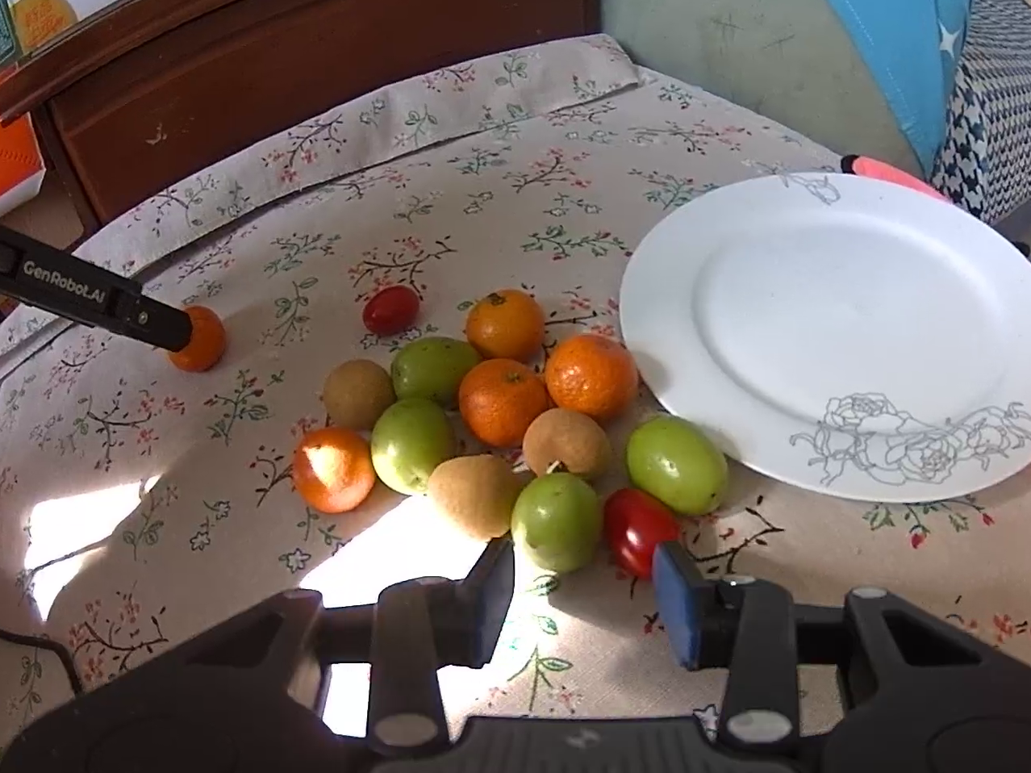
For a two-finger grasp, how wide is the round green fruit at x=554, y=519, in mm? I'd put it at 26 mm.
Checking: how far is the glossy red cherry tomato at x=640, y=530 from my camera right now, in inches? 7 in.
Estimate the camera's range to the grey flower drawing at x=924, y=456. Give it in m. It's about 0.18 m away.
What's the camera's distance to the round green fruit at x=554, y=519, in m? It's roughly 0.17 m from the lens.
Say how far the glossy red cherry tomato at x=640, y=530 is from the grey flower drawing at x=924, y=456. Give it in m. The distance is about 0.10 m.
